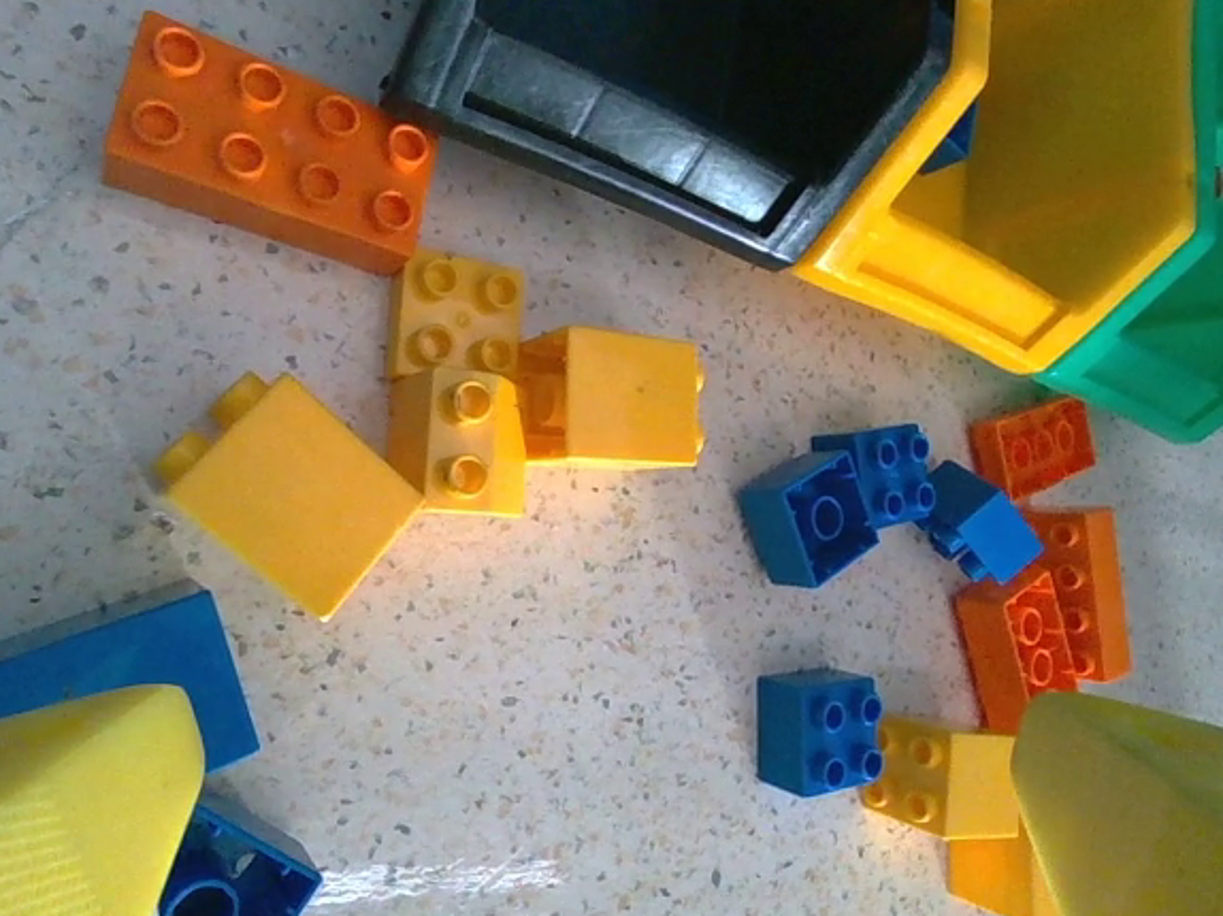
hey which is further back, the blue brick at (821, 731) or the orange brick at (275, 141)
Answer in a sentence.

Looking at the blue brick at (821, 731) and the orange brick at (275, 141), the one further back is the blue brick.

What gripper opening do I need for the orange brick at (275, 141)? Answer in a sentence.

Side to side, the width of the orange brick at (275, 141) is about 3.5 cm.

